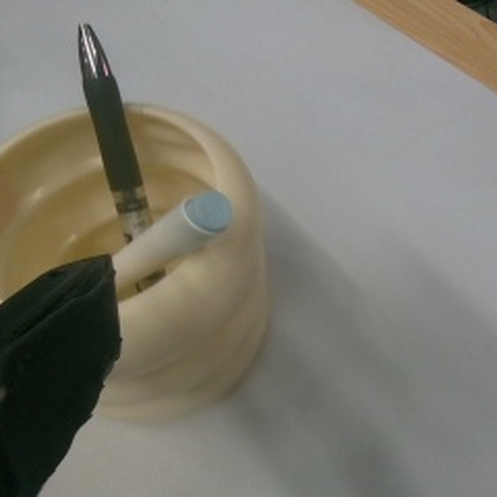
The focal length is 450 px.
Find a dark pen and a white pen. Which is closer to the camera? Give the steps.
Dark pen: pixel (108, 125), depth ~ 15.1 cm
White pen: pixel (170, 235), depth ~ 12.4 cm
Compare the depths: 12.4 < 15.1
Answer: white pen
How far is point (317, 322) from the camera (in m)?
0.223
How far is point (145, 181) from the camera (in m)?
0.193
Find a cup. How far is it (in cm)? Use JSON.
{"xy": [193, 342], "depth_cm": 13.7}
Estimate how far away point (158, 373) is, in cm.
14.8
